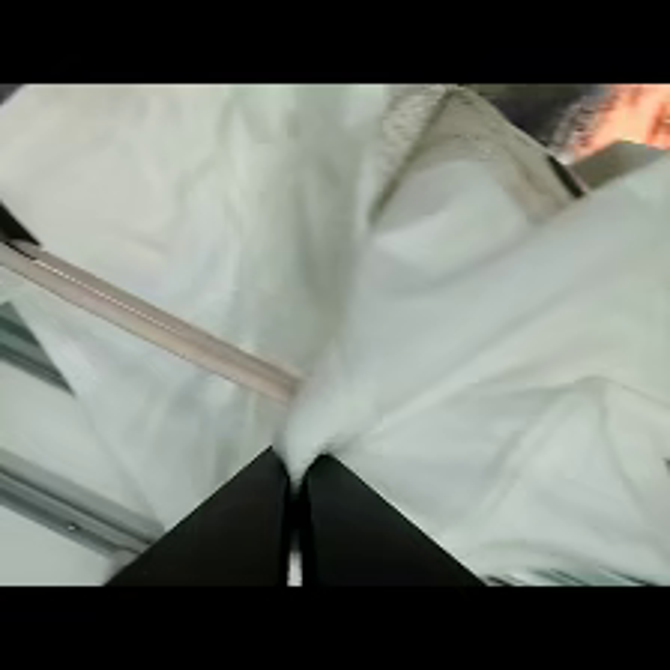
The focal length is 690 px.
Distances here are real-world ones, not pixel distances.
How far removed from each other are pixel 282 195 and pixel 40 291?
0.634 feet

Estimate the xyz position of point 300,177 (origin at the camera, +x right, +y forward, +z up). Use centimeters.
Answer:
(0.7, 44.9, 12.6)

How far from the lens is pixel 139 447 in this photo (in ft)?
1.659

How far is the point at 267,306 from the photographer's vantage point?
46.7 cm

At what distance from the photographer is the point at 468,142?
0.382m

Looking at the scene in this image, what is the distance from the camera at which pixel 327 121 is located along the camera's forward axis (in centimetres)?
43.9

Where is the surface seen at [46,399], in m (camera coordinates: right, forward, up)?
(-0.184, 0.516, -0.022)

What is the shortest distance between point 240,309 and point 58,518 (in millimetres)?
219

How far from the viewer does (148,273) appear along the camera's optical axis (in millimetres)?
481

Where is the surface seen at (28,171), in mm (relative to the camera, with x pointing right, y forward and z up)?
(-186, 486, 141)

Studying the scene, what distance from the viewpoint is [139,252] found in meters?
0.480

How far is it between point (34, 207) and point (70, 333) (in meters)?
0.092

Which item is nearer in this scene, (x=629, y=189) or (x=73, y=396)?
(x=629, y=189)

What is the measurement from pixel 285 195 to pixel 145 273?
113mm

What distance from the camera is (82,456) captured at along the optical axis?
0.517 metres

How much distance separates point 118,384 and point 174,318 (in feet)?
0.221

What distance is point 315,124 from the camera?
0.441m

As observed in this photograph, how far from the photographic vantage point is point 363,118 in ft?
1.414

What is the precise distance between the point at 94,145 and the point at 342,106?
0.174m

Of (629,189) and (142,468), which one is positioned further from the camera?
(142,468)
